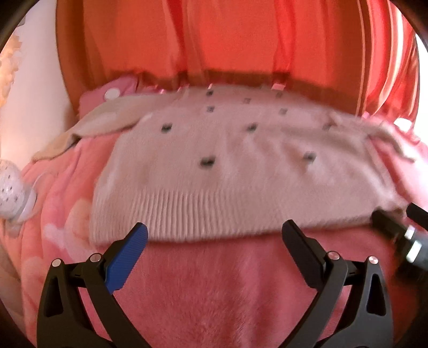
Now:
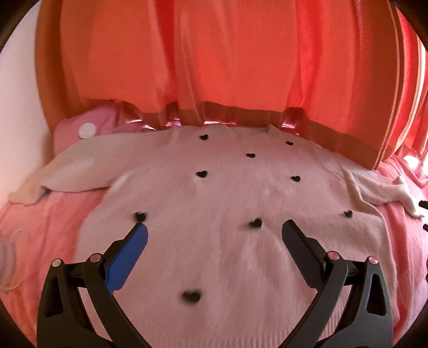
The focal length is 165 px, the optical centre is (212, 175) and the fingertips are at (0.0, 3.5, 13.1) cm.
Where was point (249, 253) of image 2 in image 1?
[248, 142]
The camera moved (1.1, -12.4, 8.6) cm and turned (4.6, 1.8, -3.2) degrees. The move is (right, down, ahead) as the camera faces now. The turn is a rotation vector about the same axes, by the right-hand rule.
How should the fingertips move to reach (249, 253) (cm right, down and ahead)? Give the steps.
Match in image 1: (248, 142)
Lens distortion: too large to triangulate
Depth: about 18.0 cm
Right of the camera: about 4.4 cm
Down from the camera: about 9.3 cm
Offset = (right, down, depth) - fingertips = (4.4, 9.3, 18.0) - (0.0, 3.5, 13.1) = (4.4, 5.8, 4.9) cm
If I closed now, would that point be between the fingertips? no
